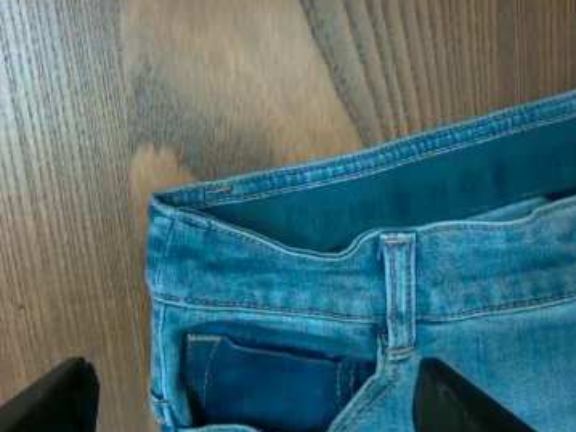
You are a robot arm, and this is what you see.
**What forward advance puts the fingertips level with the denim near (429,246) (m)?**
Approx. 0.106m.

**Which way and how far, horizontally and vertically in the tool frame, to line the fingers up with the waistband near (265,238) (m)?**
It's 0.004m to the right and 0.032m down in the gripper's frame.

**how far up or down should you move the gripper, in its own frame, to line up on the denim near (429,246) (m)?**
In the end effector's frame, the vertical correction needed to align with the denim near (429,246) is 0.035m down.

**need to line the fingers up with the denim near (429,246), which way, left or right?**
right

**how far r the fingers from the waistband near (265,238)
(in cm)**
11.3cm away.

